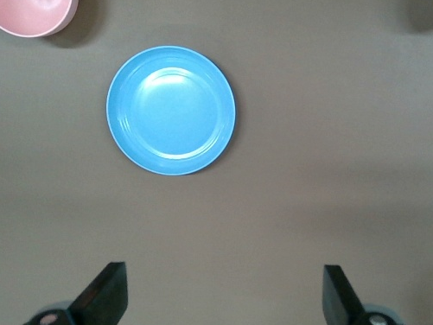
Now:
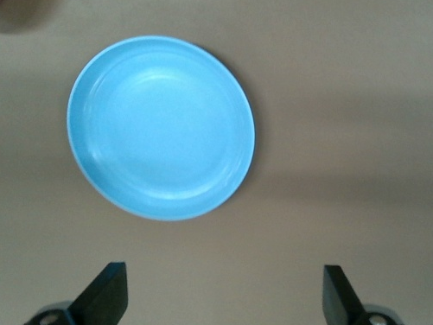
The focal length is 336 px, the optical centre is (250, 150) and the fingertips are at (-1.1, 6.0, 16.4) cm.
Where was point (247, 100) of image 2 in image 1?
[231, 90]
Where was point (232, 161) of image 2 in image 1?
[219, 129]
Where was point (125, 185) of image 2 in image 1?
[142, 149]
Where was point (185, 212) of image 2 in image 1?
[183, 168]
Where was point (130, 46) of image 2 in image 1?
[153, 53]
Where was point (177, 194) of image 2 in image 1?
[178, 155]
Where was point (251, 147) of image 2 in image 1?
[233, 121]
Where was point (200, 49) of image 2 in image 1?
[200, 55]
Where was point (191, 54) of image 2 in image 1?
[193, 58]
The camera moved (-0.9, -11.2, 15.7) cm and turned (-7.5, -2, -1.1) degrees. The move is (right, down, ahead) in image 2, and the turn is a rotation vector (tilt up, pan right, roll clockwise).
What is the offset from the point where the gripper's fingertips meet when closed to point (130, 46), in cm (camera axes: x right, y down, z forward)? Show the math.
Same point in image 1: (153, 53)
Lens distortion: small
Without the rotation = (153, 53) rotated by (7.5, 2, 1.1) degrees = (164, 3)
Parallax in y = 3 − 46 = -43 px
Pixels from centre = 3 − 150 = -147 px
Depth = (focal length × move down − pixels from centre × move ahead) ÷ parallax = (336 × (-11.2) − (-147) × 15.7) ÷ (-43) = (-3763.2 − (-2307.9)) ÷ (-43) = -1455.3 ÷ (-43) = 33.8 cm
Right of the camera ≈ -12.1 cm
Down from the camera ≈ -10.6 cm
From the fingertips = (right, down, depth) − fingertips = (-12.1, -10.6, 33.8) − (-1.1, 6.0, 16.4) = (-11.0, -16.6, 17.4) cm
Between the fingers? no
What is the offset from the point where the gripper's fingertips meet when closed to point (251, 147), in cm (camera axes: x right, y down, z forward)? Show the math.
Same point in image 1: (233, 121)
Lens distortion: small
Without the rotation = (233, 121) rotated by (7.5, 2, 1.1) degrees = (246, 76)
Parallax in y = 76 − 147 = -71 px
Pixels from centre = 76 − 150 = -74 px
Depth = (focal length × move down − pixels from centre × move ahead) ÷ parallax = (336 × (-11.2) − (-74) × 15.7) ÷ (-71) = (-3763.2 − (-1161.8)) ÷ (-71) = -2601.4 ÷ (-71) = 36.6 cm
Right of the camera = (x − centre x) × depth ÷ focal length = (251 − 250) × 36.6 ÷ 336 = 0.1 cm
Down from the camera = (y − centre y) × depth ÷ focal length = (147 − 150) × 36.6 ÷ 336 = -0.3 cm
From the fingertips = (right, down, depth) − fingertips = (0.1, -0.3, 36.6) − (-1.1, 6.0, 16.4) = (1.2, -6.3, 20.2) cm
Between the fingers? no
